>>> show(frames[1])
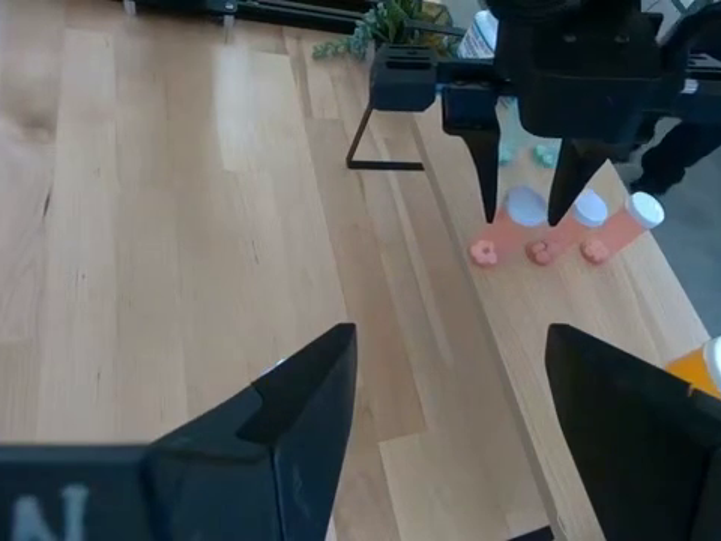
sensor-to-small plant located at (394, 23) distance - 56.0 cm
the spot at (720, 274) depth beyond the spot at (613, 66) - 191.4 cm
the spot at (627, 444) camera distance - 7.2 cm
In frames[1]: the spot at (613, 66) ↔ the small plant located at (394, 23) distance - 44.9 cm
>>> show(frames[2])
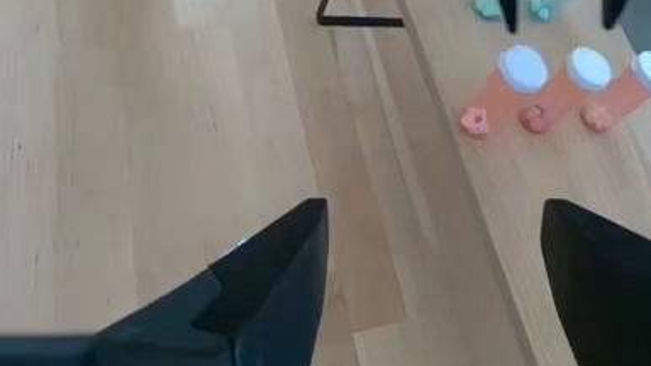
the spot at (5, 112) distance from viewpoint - 41.5 cm
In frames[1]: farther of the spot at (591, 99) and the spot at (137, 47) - the spot at (137, 47)
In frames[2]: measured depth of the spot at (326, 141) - 47.7 cm
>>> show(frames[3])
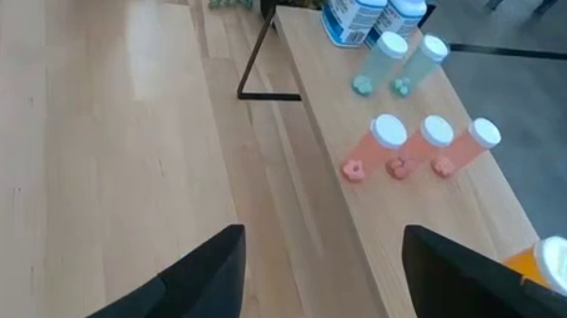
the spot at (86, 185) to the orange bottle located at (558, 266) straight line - 41.7 cm
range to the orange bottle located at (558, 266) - 27.1 cm
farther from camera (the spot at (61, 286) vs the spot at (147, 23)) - the spot at (147, 23)
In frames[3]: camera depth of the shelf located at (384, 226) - 32.3 cm
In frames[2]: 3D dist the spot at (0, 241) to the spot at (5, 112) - 10.0 cm
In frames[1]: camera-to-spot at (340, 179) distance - 53.5 cm
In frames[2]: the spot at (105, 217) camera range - 40.1 cm
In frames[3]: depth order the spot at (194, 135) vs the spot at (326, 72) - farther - the spot at (194, 135)
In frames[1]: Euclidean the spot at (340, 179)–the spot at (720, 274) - 228.5 cm
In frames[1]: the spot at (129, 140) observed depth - 48.4 cm
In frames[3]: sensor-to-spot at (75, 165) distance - 41.8 cm
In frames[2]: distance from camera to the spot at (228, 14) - 51.1 cm
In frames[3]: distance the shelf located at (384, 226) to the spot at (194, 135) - 26.8 cm
